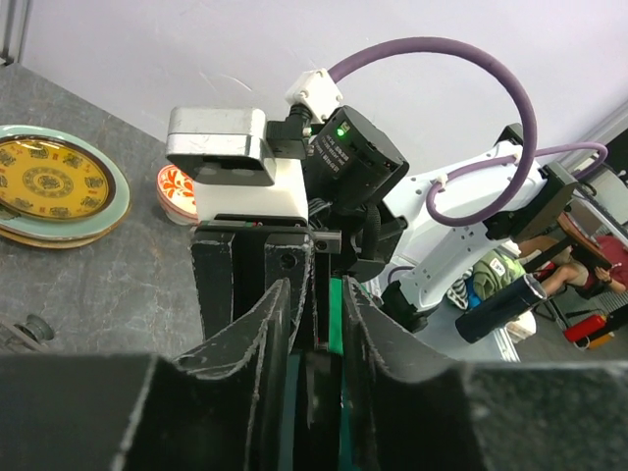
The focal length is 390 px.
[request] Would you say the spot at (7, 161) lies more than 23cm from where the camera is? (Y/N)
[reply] Y
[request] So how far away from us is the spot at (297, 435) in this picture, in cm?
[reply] The range from the camera to the spot at (297, 435) is 11.3cm.
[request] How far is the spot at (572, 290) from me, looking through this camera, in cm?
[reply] From the look of it, the spot at (572, 290) is 384.1cm from the camera.
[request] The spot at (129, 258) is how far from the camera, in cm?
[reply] The picture puts the spot at (129, 258) at a depth of 53.1cm.
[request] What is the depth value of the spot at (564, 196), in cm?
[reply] The range from the camera to the spot at (564, 196) is 41.7cm.
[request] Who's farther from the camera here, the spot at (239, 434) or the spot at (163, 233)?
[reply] Of the two, the spot at (239, 434) and the spot at (163, 233), the farther is the spot at (163, 233).
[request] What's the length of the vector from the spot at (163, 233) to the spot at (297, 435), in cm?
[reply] The Euclidean distance from the spot at (163, 233) to the spot at (297, 435) measures 54.4cm.
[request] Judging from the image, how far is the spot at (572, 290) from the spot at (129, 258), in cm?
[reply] The direct distance between the spot at (572, 290) and the spot at (129, 258) works out to 437.7cm.
